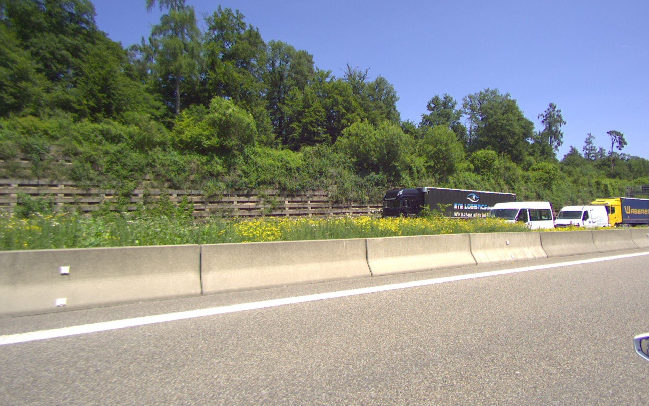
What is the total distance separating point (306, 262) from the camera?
662 cm

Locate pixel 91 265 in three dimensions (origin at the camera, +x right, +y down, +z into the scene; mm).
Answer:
(-3409, 833, 4821)

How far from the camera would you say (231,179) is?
28.9 meters

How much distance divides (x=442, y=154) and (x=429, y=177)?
3905mm

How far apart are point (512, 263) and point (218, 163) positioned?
24.9 meters

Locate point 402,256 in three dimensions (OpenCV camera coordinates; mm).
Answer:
(1811, 1171, 7942)

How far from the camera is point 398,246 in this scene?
26.0 ft

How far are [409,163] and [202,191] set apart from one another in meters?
24.3

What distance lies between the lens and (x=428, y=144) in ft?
140

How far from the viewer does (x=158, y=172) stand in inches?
1042

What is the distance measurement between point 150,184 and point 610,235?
93.3 feet

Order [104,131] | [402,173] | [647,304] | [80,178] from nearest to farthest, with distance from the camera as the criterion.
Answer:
[647,304], [80,178], [104,131], [402,173]

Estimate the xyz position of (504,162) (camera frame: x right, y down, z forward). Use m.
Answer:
(26.79, -6.28, 50.36)

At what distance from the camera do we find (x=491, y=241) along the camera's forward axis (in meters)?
9.68

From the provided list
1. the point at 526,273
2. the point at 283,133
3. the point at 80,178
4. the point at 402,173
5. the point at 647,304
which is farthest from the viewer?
the point at 283,133

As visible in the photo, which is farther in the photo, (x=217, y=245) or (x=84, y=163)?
(x=84, y=163)

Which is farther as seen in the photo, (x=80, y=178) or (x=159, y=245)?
(x=80, y=178)

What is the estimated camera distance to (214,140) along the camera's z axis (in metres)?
28.6

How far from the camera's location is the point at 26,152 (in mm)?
22462

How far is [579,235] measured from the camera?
12311mm

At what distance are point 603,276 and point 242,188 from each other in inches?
1022

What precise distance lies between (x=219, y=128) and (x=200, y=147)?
2400 millimetres

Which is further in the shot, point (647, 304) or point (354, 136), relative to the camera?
point (354, 136)
